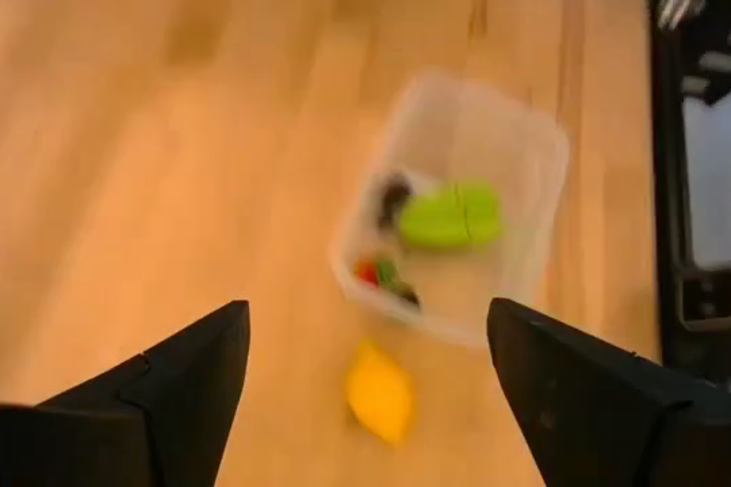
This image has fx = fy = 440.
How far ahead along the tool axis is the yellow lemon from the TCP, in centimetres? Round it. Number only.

15

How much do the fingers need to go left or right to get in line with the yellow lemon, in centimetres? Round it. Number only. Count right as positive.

+3

